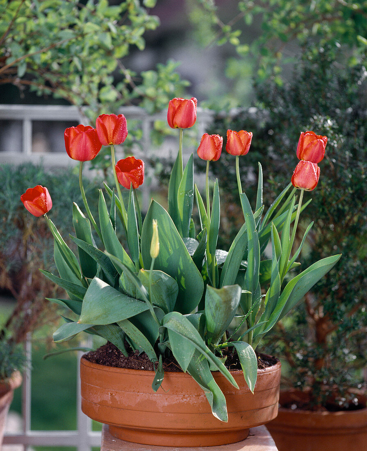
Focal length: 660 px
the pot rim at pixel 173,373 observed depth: 44.4 inches
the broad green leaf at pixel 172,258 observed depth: 44.5 inches
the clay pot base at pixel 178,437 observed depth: 45.4 inches
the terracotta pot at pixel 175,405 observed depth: 44.3 inches
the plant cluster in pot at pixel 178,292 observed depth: 46.1 inches
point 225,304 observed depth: 40.8 inches
